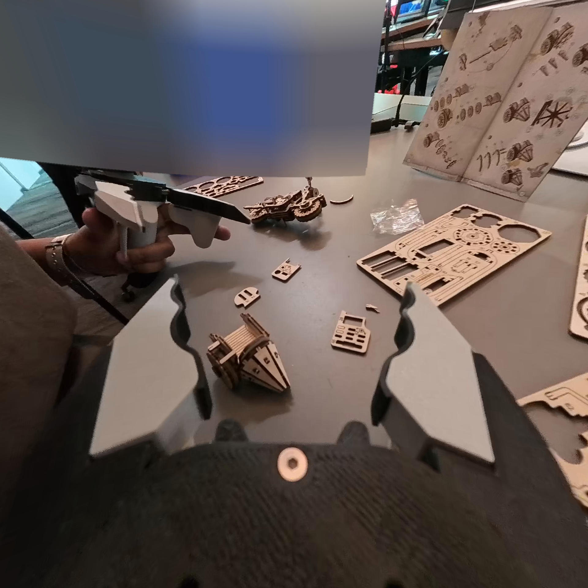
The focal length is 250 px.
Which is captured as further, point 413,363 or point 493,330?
point 493,330

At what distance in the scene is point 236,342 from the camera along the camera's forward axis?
7.67 inches

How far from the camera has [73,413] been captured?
62 millimetres

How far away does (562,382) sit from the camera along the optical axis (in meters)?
0.155

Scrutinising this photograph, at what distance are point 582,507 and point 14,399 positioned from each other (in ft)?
1.118

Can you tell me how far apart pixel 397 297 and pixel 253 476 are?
0.207 m

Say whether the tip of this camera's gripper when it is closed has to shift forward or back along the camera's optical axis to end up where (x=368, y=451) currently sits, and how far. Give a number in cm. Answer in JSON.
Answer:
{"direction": "back", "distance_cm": 10.1}

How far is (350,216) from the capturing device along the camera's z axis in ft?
1.088

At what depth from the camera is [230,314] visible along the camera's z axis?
25.0 centimetres

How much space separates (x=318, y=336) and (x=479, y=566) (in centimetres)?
17.4

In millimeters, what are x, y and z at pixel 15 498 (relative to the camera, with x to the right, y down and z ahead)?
(-55, 40, 49)

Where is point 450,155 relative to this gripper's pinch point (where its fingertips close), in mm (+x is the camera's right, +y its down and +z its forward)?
(214, -175, 185)

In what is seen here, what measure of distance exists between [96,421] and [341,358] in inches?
6.31

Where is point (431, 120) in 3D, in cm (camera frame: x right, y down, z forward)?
(19.2, -24.2, 34.5)

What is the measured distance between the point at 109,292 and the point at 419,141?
1892mm

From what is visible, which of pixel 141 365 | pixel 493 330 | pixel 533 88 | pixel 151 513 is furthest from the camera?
pixel 533 88

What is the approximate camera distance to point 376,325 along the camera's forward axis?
0.209 meters

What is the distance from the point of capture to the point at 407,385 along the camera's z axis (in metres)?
0.070

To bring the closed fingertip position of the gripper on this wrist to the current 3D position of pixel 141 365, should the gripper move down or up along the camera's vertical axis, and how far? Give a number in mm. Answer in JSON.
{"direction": "down", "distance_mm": 36}

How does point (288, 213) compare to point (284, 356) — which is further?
point (288, 213)

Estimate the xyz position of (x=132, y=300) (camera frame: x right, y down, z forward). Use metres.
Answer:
(-0.984, 0.038, 1.502)

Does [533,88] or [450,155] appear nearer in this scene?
[533,88]

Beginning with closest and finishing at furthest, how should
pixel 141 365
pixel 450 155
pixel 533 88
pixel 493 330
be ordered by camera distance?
1. pixel 141 365
2. pixel 493 330
3. pixel 533 88
4. pixel 450 155

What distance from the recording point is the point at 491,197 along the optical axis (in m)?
0.301

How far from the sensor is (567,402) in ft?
0.474

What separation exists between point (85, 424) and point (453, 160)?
1.446 feet

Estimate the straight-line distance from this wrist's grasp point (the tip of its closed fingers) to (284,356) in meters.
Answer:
0.085
